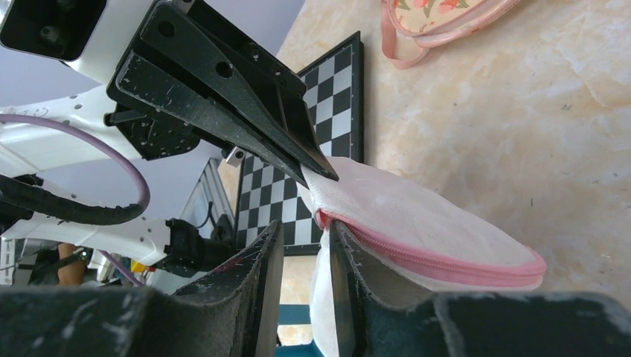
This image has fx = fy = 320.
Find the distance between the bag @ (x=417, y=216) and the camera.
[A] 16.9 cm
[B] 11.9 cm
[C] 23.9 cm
[A] 16.9 cm
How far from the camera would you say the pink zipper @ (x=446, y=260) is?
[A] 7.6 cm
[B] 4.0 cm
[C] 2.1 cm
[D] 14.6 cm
[D] 14.6 cm
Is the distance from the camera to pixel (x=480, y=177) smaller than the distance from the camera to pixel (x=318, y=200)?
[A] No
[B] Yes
[A] No
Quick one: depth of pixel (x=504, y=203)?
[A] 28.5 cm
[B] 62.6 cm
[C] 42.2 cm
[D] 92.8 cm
[A] 28.5 cm
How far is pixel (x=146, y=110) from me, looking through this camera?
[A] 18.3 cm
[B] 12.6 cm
[A] 18.3 cm
